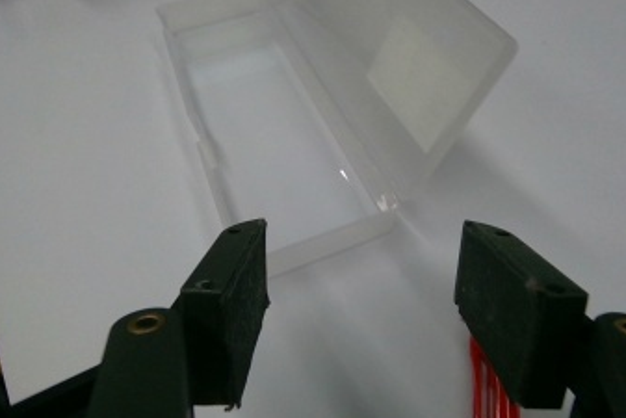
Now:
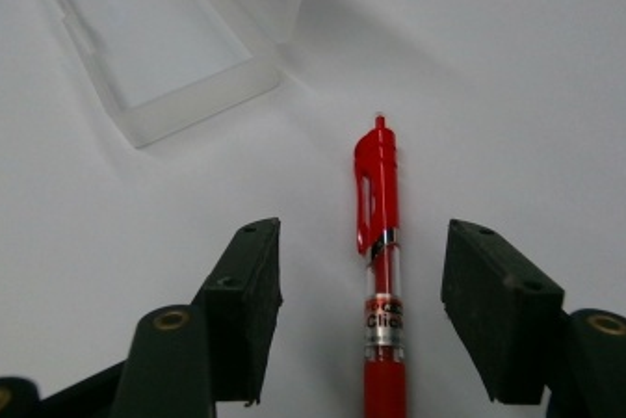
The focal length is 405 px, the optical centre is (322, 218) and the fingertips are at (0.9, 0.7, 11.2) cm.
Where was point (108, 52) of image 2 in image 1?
[229, 170]
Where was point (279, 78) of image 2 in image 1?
[394, 224]
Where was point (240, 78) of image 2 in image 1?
[360, 228]
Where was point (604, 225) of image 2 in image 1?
out of view
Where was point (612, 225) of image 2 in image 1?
out of view
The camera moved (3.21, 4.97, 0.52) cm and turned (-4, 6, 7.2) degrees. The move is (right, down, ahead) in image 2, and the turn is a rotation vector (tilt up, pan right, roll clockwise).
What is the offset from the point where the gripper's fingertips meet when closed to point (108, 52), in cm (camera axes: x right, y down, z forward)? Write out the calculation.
Match in image 1: (229, 170)
Lens distortion: small
Without the rotation = (229, 170) rotated by (4, -6, -7.2) degrees = (175, 154)
Shift in y = 154 - 52 = 102 px
Pixels from centre = 154 - 218 = -64 px
Depth = (focal length × move down - pixels from centre × move ahead) / shift = (405 × 4.97 - (-64) × 0.52) / 102 = (2012.85 - (-33.28)) / 102 = 2046.13 / 102 = 20.1 cm
Right of the camera ≈ -10.8 cm
Down from the camera ≈ -8.3 cm
Offset = (right, down, depth) - fingertips = (-10.8, -8.3, 20.1) - (0.9, 0.7, 11.2) = (-11.7, -9.0, 8.9) cm
Between the fingers? no
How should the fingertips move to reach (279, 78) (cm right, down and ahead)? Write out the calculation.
Match in image 1: (394, 224)
Lens distortion: small
Without the rotation = (394, 224) rotated by (4, -6, -7.2) degrees = (350, 190)
Shift in y = 190 - 78 = 112 px
Pixels from centre = 190 - 218 = -28 px
Depth = (focal length × move down - pixels from centre × move ahead) / shift = (405 × 4.97 - (-28) × 0.52) / 112 = (2012.85 - (-14.56)) / 112 = 2027.41 / 112 = 18.1 cm
Right of the camera = (x - centre x) × depth / focal length = (279 - 322) × 18.1 / 405 = -1.9 cm
Down from the camera = (y - centre y) × depth / focal length = (78 - 218) × 18.1 / 405 = -6.3 cm
Offset = (right, down, depth) - fingertips = (-1.9, -6.3, 18.1) - (0.9, 0.7, 11.2) = (-2.8, -7.0, 6.9) cm
Between the fingers? no
